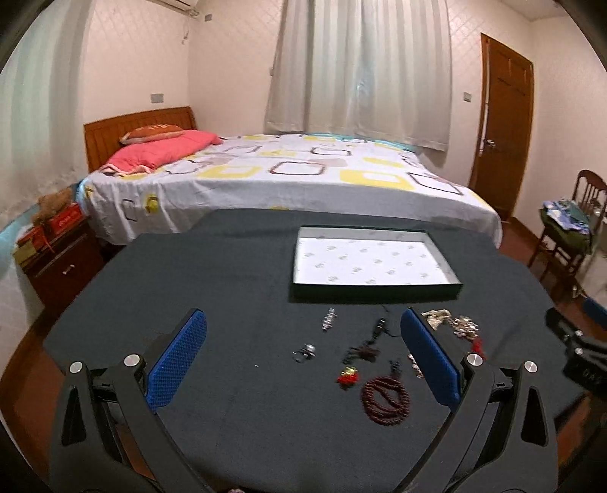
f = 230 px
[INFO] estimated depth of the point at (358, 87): 1.618 m
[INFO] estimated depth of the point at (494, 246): 0.586 m
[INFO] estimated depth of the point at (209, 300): 0.383 m
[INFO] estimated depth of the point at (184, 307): 0.363 m
